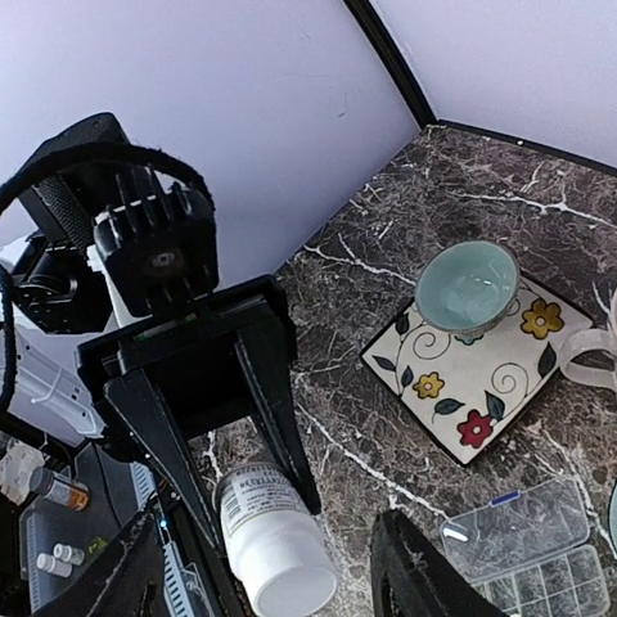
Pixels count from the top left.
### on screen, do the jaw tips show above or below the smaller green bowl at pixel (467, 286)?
Below.

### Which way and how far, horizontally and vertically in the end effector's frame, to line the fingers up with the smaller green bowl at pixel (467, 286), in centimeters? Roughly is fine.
Right: 23 cm / down: 9 cm.

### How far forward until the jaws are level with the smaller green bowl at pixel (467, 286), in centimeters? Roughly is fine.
About 37 cm.

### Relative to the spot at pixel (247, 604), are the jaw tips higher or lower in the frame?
Higher.

